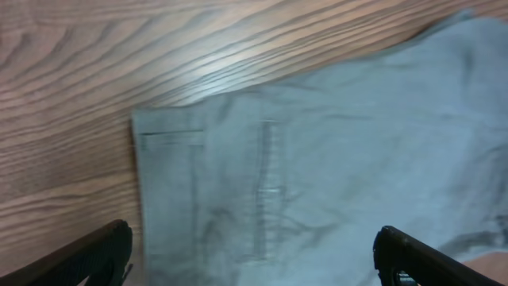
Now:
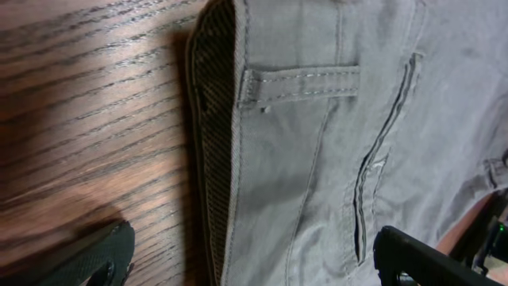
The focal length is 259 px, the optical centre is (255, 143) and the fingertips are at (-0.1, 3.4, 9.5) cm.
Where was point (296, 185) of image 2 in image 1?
[181, 190]
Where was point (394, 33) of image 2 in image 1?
[233, 114]
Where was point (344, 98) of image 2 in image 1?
[198, 146]
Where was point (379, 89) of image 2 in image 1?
[230, 141]
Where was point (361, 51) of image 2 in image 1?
[206, 124]
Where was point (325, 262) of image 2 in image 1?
[227, 250]
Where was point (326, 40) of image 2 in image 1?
[178, 122]
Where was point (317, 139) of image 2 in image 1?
[186, 165]
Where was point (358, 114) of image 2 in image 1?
[213, 154]
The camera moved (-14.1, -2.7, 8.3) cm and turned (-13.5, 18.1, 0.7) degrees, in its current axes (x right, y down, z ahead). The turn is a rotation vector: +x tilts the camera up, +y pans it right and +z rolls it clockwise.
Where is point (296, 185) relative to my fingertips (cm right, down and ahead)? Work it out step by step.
Same point in image 1: (181, 190)
Lens distortion: small
Without the rotation = (181, 190) rotated by (13.5, -18.1, -0.7) degrees = (82, 132)
Disparity in x = 82 - 296 = -214 px
Pixels from centre = 82 - 255 = -173 px
Depth = (focal length * move right - pixels from centre * move ahead) / disparity = (259 * (-14.1) - (-173) * 8.3) / (-214) = (-3651.9 - (-1435.9)) / (-214) = -2216 / (-214) = 10.4 cm
Right of the camera = (x - centre x) * depth / focal length = (296 - 255) * 10.4 / 259 = 1.6 cm
Down from the camera = (y - centre y) * depth / focal length = (185 - 143) * 10.4 / 259 = 1.7 cm
From the fingertips = (right, down, depth) - fingertips = (1.6, 1.7, 10.4) - (-0.1, 3.4, 9.5) = (1.7, -1.7, 0.9) cm
Is that point where the fingertips would close? maybe
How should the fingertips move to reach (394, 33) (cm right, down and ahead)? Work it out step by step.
Same point in image 1: (233, 114)
Lens distortion: small
Without the rotation = (233, 114) rotated by (13.5, -18.1, -0.7) degrees = (140, 44)
Disparity in x = 140 - 394 = -254 px
Pixels from centre = 140 - 255 = -115 px
Depth = (focal length * move right - pixels from centre * move ahead) / disparity = (259 * (-14.1) - (-115) * 8.3) / (-254) = (-3651.9 - (-954.5)) / (-254) = -2697.4 / (-254) = 10.6 cm
Right of the camera = (x - centre x) * depth / focal length = (394 - 255) * 10.6 / 259 = 5.7 cm
Down from the camera = (y - centre y) * depth / focal length = (33 - 143) * 10.6 / 259 = -4.5 cm
From the fingertips = (right, down, depth) - fingertips = (5.7, -4.5, 10.6) - (-0.1, 3.4, 9.5) = (5.8, -7.9, 1.1) cm
Is that point where the fingertips would close? no
